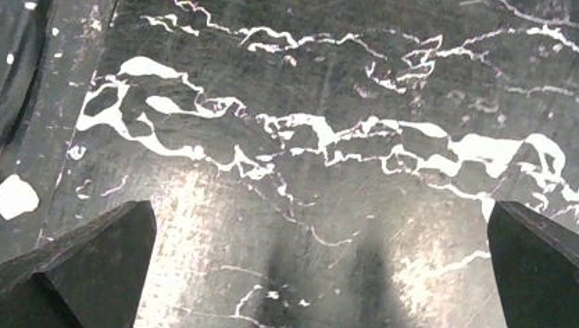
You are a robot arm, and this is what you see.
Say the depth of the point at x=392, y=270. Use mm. 258
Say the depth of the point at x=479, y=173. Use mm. 263
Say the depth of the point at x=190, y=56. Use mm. 277
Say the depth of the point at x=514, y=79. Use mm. 269
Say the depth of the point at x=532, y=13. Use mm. 274
